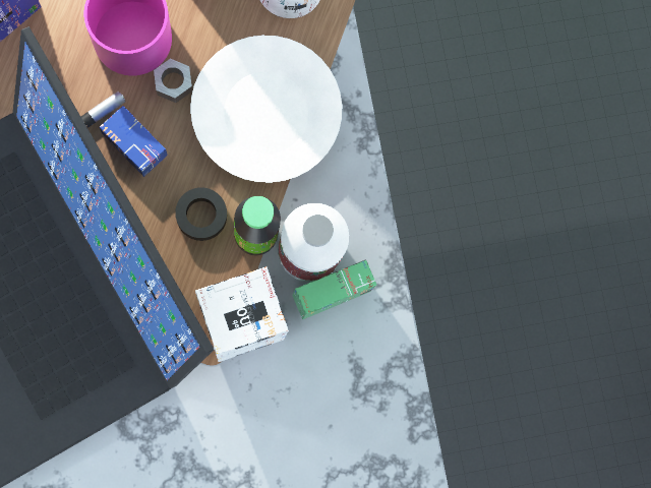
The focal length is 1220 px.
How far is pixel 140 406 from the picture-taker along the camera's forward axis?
1276mm

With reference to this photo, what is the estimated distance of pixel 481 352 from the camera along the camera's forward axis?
2.022 metres

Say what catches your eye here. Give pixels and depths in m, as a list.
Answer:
- box (334, 289): 1.252 m
- battery (103, 109): 1.316 m
- bottle (312, 242): 1.181 m
- nut (165, 71): 1.326 m

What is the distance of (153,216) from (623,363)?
101.6 cm

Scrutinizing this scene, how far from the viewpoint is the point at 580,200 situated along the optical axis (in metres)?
2.072

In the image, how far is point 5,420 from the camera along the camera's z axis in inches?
49.69

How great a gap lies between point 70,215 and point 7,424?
0.746ft

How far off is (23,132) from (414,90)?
36.10 inches

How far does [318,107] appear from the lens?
4.388 ft

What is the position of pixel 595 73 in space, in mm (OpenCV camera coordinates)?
(465, -293, 2108)

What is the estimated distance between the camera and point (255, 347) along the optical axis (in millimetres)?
1262

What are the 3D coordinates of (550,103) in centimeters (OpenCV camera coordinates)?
(38.5, -24.1, 209.4)

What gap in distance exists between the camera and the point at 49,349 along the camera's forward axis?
4.183ft

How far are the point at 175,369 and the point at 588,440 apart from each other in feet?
3.304

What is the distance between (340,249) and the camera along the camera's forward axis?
1218mm
